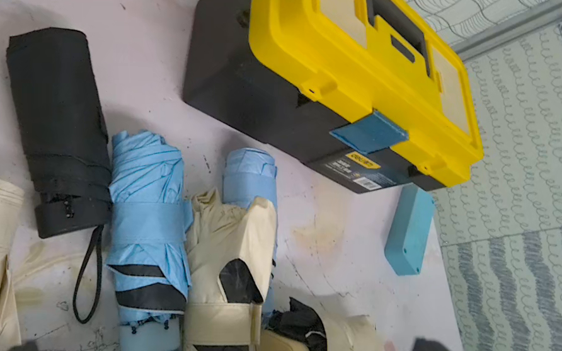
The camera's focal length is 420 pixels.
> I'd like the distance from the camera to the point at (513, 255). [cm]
82.3 cm or so.
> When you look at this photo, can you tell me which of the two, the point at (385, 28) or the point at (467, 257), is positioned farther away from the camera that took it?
I think the point at (467, 257).
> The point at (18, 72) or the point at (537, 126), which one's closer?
The point at (18, 72) sits closer.
